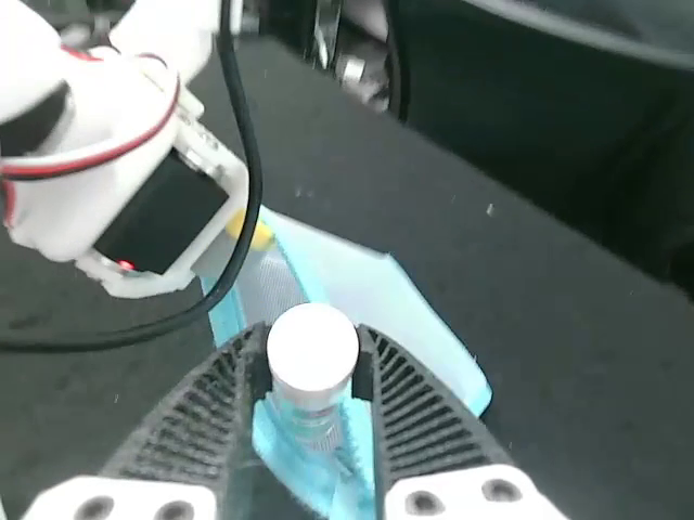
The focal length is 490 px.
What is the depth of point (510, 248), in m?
0.409
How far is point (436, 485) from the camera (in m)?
0.075
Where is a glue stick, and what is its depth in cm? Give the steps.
Location: (311, 340)
Edge pixels: (270, 366), (348, 383)
Size in the image = sqrt((348 - 270)^2 + (383 - 366)^2) = 80 px
Actual size: about 1.8 cm
Depth = focal length * actual size / size in the image = 490 * 1.8 / 80 = 11.0 cm
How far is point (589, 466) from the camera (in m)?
0.297
